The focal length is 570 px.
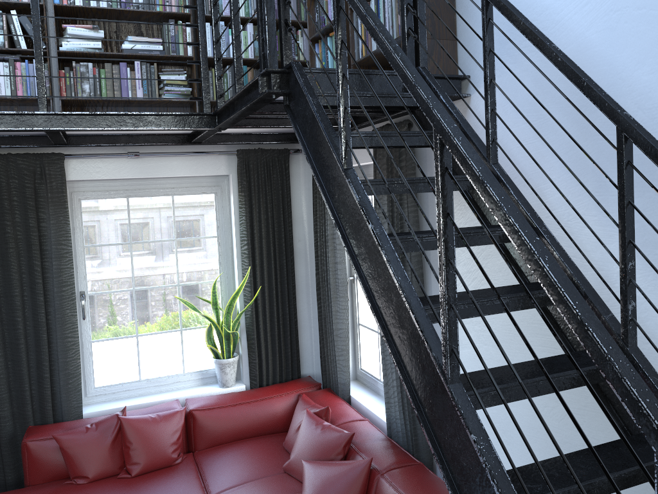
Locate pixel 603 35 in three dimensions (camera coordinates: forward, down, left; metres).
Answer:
(1.88, -0.62, -0.91)

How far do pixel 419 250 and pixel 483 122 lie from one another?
3.34ft

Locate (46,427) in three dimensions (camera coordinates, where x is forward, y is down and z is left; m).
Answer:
(3.64, 1.30, 1.81)

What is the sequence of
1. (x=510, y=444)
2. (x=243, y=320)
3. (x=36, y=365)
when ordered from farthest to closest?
(x=243, y=320)
(x=36, y=365)
(x=510, y=444)

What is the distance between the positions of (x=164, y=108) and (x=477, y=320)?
2681 millimetres

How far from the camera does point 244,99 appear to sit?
8.77 ft

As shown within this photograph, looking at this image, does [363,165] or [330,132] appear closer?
[330,132]

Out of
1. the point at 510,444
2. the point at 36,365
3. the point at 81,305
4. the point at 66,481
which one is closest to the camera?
the point at 510,444

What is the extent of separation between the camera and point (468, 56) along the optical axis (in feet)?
8.40

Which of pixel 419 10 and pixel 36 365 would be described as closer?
pixel 419 10

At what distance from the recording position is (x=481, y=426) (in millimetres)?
1251

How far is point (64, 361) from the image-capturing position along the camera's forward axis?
12.4ft

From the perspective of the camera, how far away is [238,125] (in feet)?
10.9

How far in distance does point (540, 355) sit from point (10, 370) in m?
3.28

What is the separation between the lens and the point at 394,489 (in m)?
2.75

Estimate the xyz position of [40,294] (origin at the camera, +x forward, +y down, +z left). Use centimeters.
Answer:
(370, 46, 188)

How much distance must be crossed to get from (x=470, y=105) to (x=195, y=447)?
9.43 feet

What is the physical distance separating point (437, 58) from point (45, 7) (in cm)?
257

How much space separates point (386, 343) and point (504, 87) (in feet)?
4.29

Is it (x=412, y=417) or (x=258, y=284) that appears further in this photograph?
(x=258, y=284)

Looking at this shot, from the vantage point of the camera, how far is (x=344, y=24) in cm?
178

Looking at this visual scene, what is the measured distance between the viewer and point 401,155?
2980mm

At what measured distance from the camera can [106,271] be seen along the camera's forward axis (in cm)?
411
